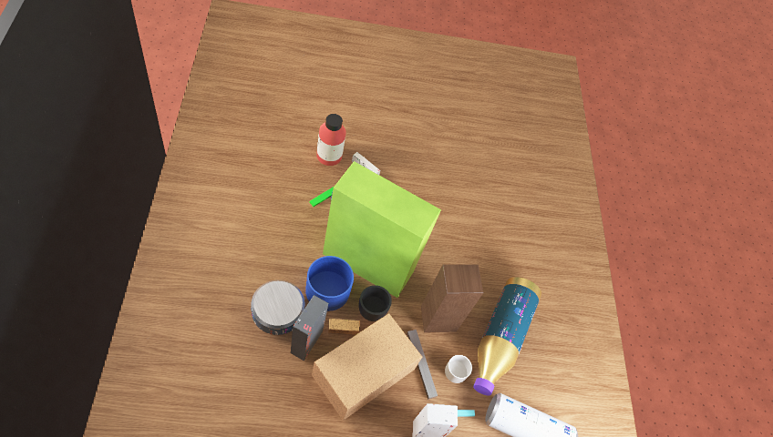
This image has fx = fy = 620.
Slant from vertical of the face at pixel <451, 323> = 0°
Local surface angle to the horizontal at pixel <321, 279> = 1°
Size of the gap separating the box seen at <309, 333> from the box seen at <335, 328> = 9 mm
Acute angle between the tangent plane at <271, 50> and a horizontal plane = 0°
